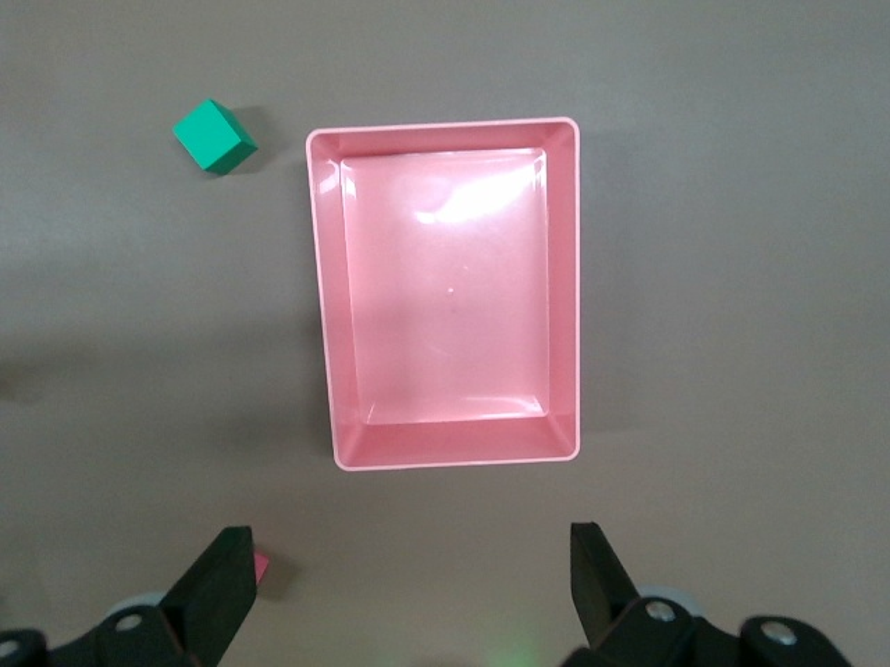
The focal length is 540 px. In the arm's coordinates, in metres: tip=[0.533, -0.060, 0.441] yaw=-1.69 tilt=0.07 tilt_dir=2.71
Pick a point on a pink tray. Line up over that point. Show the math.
Pink tray: at (328, 306)
Going straight down, the gripper lands at: (442, 318)
Error right in the image ≈ -0.108 m
Error up in the image ≈ 0.025 m
Image right, in the arm's axes = (cos(yaw), sin(yaw)) = (cos(-1.69), sin(-1.69)) = (-0.119, -0.993)
Image up, in the arm's axes = (-sin(yaw), cos(yaw)) = (0.993, -0.119)
Move = error right · image right + error up · image up = -0.108 · (-0.119, -0.993) + 0.025 · (0.993, -0.119) = (0.038, 0.104) m
New position = tip + move = (0.533, -0.060) + (0.038, 0.104) = (0.571, 0.044) m
Distance to move = √(0.038² + 0.104²) = 0.111 m
Lined up before moving (within 0.02 m)? 0.111 ≥ 0.02, so no
